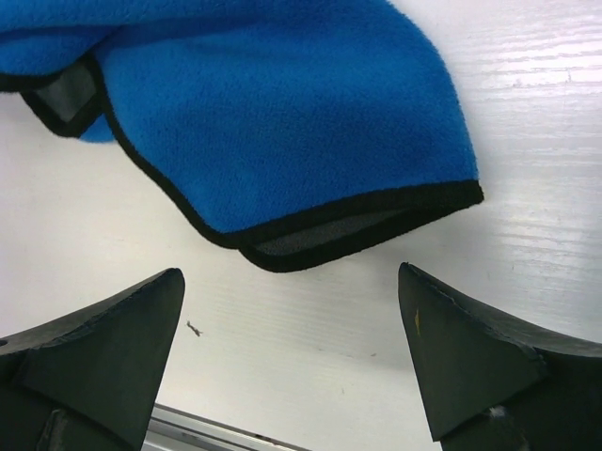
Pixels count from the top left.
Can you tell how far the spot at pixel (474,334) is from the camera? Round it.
That's 3in.
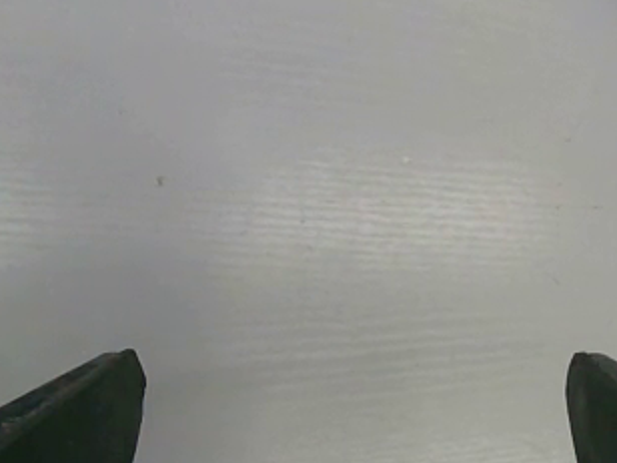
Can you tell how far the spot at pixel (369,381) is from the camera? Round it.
That's 10in.
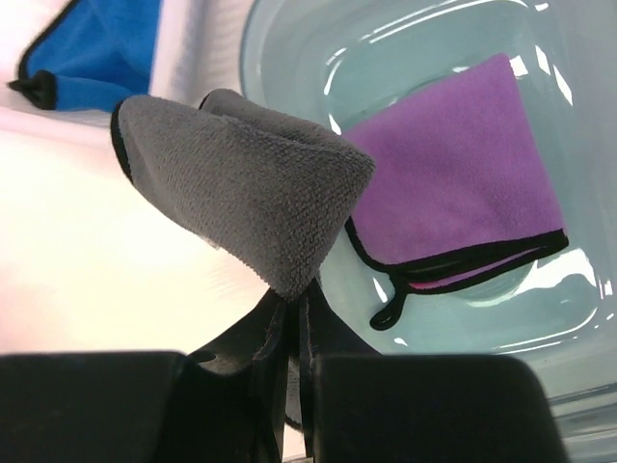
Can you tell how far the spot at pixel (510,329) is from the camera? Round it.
That's 13in.
